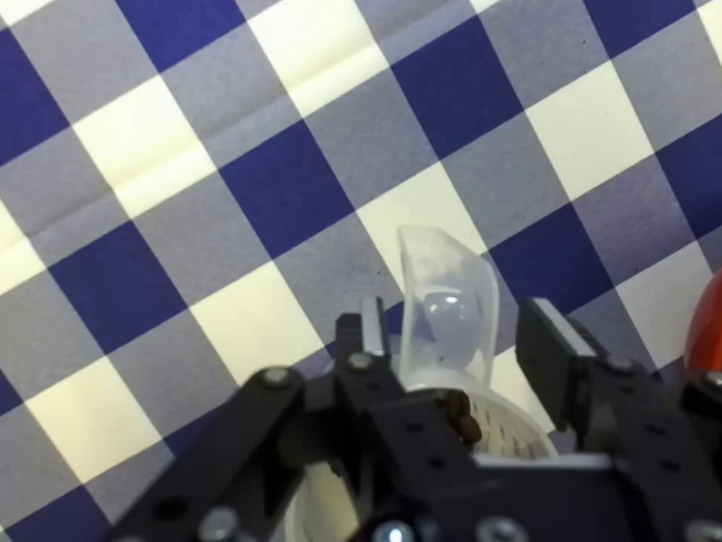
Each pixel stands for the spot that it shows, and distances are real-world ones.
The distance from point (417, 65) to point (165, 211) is 4.7 in.
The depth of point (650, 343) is 9.8 in.
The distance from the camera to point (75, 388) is 9.3 in.
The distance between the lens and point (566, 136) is 9.2 in.
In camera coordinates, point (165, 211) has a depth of 9.0 in.
